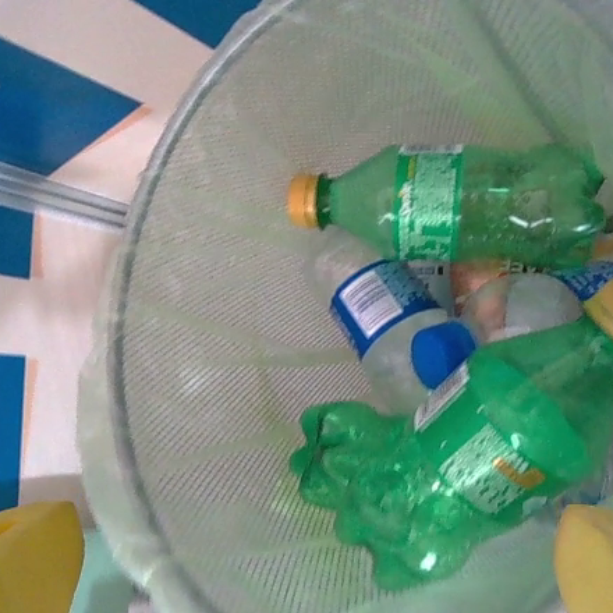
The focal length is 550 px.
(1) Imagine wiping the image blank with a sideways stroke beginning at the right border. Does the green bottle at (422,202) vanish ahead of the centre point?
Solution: yes
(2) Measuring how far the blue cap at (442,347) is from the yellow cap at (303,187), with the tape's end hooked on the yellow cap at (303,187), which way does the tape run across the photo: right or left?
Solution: right
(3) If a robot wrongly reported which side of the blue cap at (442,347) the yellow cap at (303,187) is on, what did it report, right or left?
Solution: right
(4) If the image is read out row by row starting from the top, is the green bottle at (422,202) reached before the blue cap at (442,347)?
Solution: yes
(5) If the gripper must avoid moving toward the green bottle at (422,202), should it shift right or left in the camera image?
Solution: left
